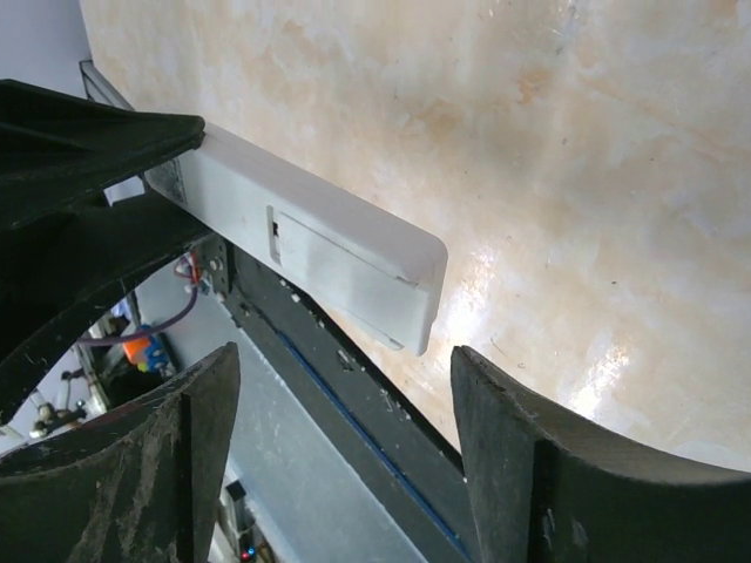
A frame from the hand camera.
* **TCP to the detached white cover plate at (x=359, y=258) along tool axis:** 2.2 centimetres.
